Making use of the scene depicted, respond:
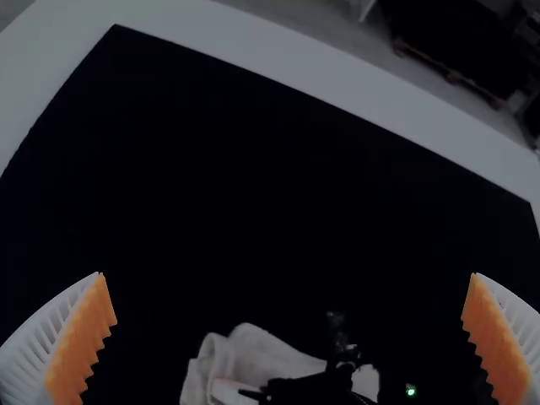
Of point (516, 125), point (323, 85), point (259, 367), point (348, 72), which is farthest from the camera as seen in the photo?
point (516, 125)

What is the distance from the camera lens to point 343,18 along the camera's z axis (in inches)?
120.09

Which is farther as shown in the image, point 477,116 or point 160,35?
point 477,116

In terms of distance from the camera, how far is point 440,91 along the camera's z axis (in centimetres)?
297.4

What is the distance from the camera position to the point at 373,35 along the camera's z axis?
121.04 inches

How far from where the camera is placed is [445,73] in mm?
3225

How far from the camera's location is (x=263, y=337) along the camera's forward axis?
19.65 inches

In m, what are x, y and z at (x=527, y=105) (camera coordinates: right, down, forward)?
(1.976, -0.890, 3.381)

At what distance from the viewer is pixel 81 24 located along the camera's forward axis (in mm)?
713

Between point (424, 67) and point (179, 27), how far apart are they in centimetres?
268.2

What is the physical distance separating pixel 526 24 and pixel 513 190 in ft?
10.858

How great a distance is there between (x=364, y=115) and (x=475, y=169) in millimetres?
296

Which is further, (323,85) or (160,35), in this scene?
(323,85)

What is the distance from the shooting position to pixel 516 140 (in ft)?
10.340

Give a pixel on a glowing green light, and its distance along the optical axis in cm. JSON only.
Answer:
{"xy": [411, 391], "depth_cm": 54.0}

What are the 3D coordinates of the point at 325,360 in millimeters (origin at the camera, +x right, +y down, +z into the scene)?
(36, 174, 518)

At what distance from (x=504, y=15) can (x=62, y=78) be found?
4.182m

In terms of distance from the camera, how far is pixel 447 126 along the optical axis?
1.037 m
